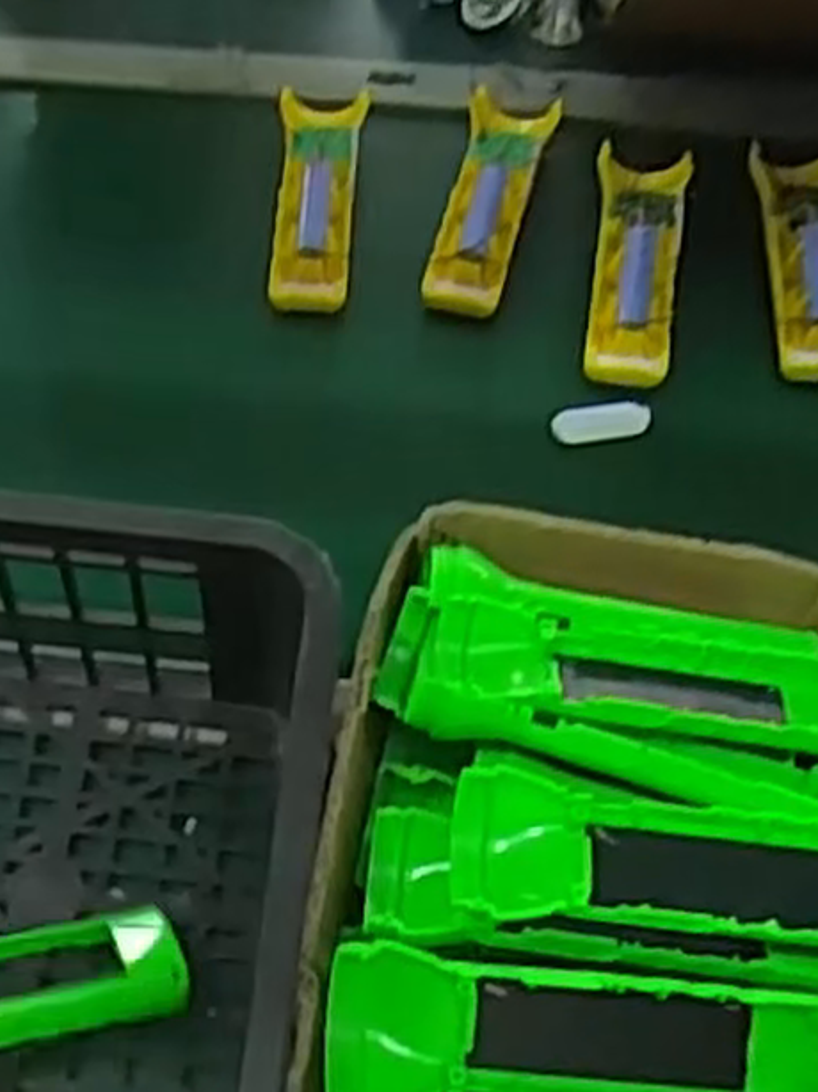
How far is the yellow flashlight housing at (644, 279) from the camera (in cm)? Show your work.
Edge pixels: (644, 170), (618, 387)
Real size ≈ 12.2 cm
Apparent size = √((644 - 618)² + (387 - 170)²) = 219 px
Focal length ≈ 1360 px
Depth = focal length · real size / apparent size = 1360 · 12.2 / 219 = 75.8 cm
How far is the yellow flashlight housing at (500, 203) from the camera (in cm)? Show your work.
Edge pixels: (513, 112), (458, 316)
Real size ≈ 12.3 cm
Apparent size = √((513 - 458)² + (316 - 112)²) = 211 px
Depth = focal length · real size / apparent size = 1360 · 12.3 / 211 = 79.3 cm
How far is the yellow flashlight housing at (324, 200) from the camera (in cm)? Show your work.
Edge pixels: (323, 109), (310, 314)
Real size ≈ 12.0 cm
Apparent size = √((323 - 310)² + (314 - 109)²) = 205 px
Depth = focal length · real size / apparent size = 1360 · 12.0 / 205 = 79.6 cm
